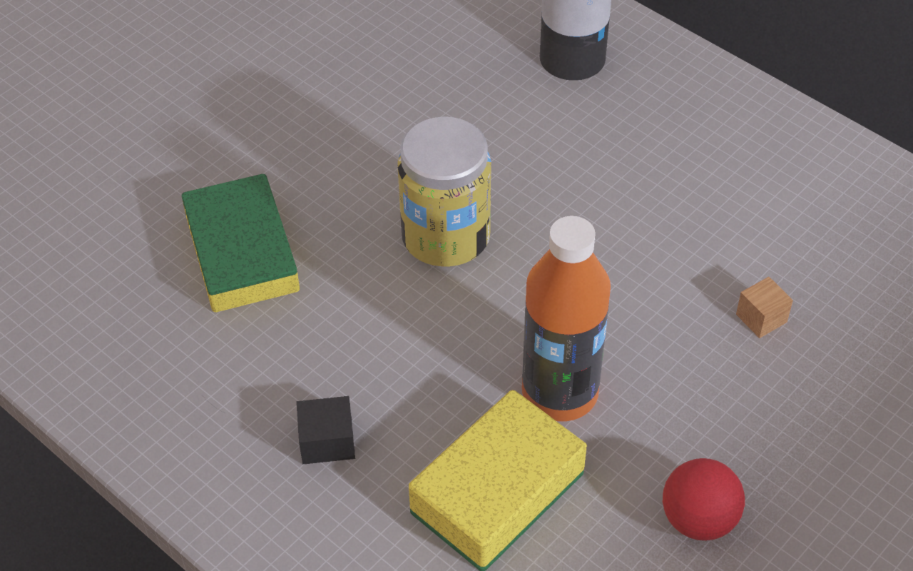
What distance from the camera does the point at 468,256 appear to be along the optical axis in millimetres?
1208

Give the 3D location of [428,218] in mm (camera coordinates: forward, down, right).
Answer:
(1168, -52, -22)

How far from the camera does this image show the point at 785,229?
48.80 inches

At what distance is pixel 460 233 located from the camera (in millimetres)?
1182

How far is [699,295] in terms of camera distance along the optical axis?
119.8 cm

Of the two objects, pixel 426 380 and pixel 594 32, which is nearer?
pixel 426 380

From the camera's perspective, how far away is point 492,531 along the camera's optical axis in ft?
3.356

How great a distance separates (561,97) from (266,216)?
297mm

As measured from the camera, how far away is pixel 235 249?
119.4 cm

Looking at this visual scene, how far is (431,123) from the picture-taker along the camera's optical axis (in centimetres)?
116.9

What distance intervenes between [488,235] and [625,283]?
4.61 inches

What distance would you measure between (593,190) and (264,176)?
275 millimetres

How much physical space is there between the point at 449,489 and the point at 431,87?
440mm

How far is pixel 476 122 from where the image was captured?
51.94 inches

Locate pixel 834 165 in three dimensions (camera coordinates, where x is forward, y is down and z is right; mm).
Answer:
(1284, -102, 322)

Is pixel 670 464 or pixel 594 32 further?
pixel 594 32
